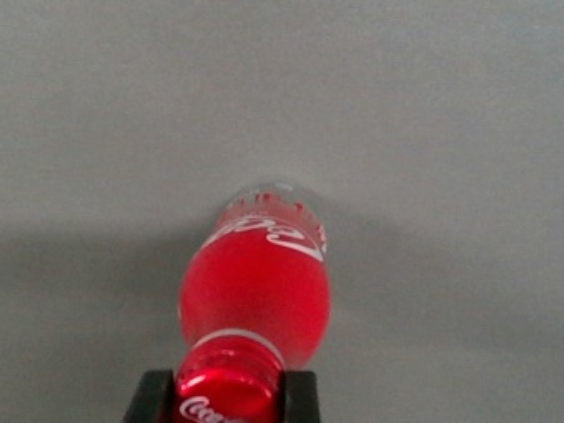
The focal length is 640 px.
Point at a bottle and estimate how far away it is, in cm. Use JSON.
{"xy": [255, 293], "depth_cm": 18.5}
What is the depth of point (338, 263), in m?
0.324
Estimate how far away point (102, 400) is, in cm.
34.5
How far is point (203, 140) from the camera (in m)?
0.319
